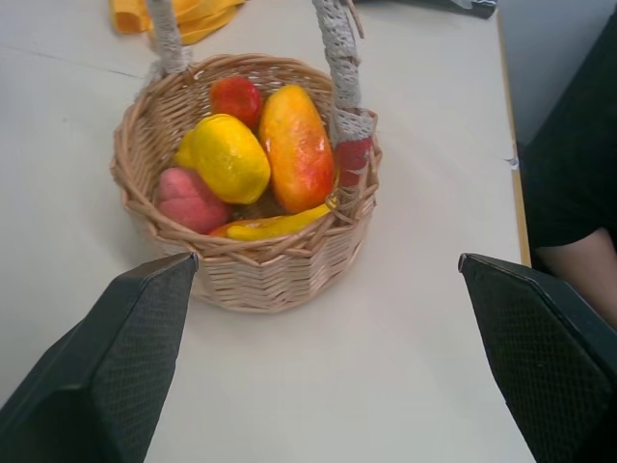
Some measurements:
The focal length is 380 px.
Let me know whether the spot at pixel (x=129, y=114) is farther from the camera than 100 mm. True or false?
true
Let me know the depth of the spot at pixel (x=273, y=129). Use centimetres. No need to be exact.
Roughly 28 cm from the viewpoint.
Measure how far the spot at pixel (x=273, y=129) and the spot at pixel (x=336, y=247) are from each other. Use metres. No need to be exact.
My estimate is 0.10 m.
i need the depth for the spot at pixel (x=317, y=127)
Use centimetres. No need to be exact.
I'd say 29 cm.
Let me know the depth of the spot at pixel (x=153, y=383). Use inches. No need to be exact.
About 3 in from the camera.
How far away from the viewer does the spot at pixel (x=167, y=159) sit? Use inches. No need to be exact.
About 12 in.
